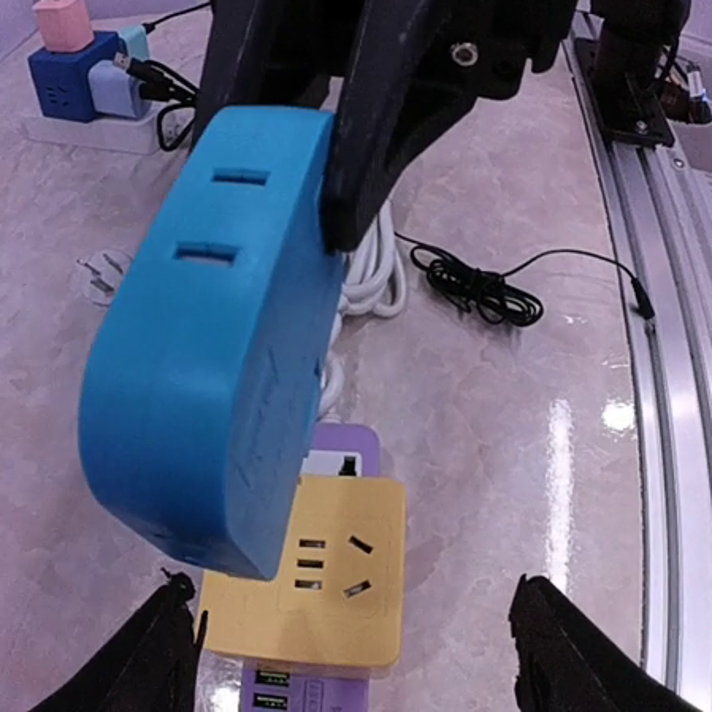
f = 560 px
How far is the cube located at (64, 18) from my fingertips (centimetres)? 44 centimeters
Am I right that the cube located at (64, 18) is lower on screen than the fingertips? no
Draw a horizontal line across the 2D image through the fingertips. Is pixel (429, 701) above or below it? below
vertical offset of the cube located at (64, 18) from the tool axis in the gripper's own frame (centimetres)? up by 15 centimeters
